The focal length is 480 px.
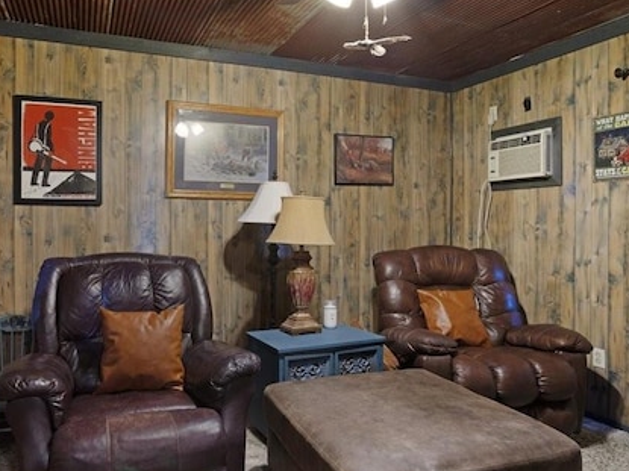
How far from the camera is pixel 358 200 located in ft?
12.9

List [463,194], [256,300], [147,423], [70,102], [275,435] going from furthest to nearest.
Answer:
[463,194]
[256,300]
[70,102]
[275,435]
[147,423]

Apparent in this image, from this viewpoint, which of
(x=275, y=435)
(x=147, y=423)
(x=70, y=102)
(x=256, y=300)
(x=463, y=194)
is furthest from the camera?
(x=463, y=194)

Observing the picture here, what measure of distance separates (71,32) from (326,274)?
2.46m

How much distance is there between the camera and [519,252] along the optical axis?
3852 millimetres

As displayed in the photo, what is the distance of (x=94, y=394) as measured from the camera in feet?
6.96

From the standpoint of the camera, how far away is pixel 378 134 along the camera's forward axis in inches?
158

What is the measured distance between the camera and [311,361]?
2.76 metres

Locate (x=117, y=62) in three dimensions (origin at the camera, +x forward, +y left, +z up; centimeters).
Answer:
(301, 131, 115)

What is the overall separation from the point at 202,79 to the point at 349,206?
1.50 m

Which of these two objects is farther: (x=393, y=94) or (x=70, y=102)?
(x=393, y=94)

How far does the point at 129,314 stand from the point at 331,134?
7.28 feet

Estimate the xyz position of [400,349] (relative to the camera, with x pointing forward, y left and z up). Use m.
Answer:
(2.87, -0.48, -0.66)

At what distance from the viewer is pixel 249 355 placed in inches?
82.9

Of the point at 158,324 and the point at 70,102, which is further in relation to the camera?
the point at 70,102

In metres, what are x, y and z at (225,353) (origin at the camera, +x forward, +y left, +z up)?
(2.13, 0.41, -0.53)

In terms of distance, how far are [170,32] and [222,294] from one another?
181cm

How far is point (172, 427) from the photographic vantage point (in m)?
1.81

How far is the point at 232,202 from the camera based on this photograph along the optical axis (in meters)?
3.41

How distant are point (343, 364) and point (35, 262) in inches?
78.7

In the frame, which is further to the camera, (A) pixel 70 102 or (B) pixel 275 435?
(A) pixel 70 102

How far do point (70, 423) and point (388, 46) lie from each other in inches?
120

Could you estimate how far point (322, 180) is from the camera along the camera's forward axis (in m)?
3.76
